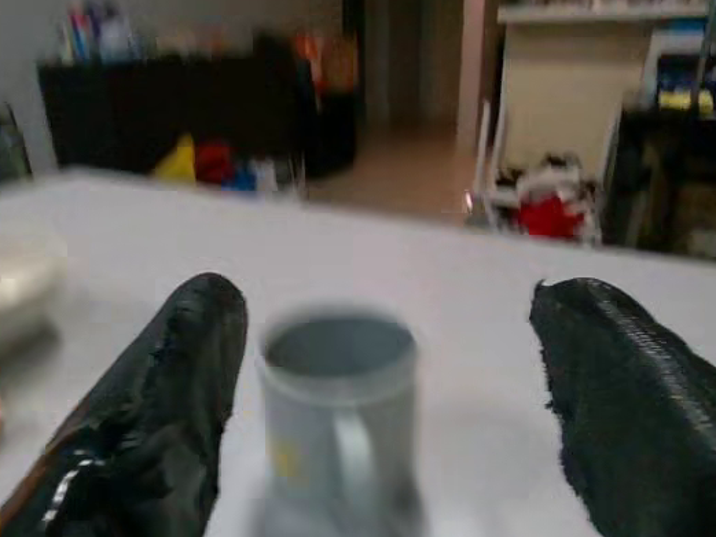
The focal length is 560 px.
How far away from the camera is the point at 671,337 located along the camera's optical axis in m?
0.075

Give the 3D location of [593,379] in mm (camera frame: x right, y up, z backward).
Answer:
(33, -15, -78)

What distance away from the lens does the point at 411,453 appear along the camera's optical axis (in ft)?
0.956

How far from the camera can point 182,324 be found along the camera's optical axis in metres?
0.077

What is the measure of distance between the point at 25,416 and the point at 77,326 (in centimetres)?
10.6

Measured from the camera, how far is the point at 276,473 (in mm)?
285

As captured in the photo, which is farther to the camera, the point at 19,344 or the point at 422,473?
the point at 19,344

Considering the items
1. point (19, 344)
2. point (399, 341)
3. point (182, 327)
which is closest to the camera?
point (182, 327)

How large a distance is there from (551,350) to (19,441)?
1.142 feet

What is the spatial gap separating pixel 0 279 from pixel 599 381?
495mm

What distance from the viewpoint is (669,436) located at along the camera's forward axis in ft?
0.213

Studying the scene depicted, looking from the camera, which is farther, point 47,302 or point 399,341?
point 47,302

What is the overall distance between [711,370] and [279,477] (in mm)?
246

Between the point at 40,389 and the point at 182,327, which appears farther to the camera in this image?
the point at 40,389

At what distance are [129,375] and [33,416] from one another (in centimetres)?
34.5

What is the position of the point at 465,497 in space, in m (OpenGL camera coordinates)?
(0.054, -0.116, -0.286)

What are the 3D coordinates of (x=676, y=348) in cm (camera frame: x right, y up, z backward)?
(4.1, -1.0, -7.2)

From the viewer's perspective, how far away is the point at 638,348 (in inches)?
2.89

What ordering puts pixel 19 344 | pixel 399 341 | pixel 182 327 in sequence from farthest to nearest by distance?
pixel 19 344
pixel 399 341
pixel 182 327

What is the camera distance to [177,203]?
0.795 metres

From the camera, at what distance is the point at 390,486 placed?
0.932 ft

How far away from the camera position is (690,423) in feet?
0.208

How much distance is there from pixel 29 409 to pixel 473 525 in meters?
0.282
